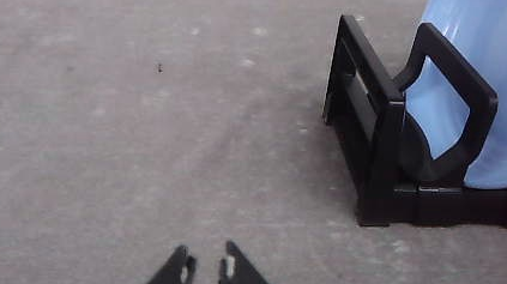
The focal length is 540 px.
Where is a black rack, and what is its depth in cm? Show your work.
Pixel: (405, 186)
Edges: (448, 224), (451, 45)
Apparent size = sqrt((451 - 448)^2 + (224 - 45)^2) = 179 px
True size: about 10.5 cm
Depth = focal length * true size / apparent size = 540 * 10.5 / 179 = 31.7 cm
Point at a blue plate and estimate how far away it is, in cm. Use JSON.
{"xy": [501, 2], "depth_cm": 35.7}
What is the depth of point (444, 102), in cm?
36.1
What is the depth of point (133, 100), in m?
0.42
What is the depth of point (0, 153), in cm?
35.8
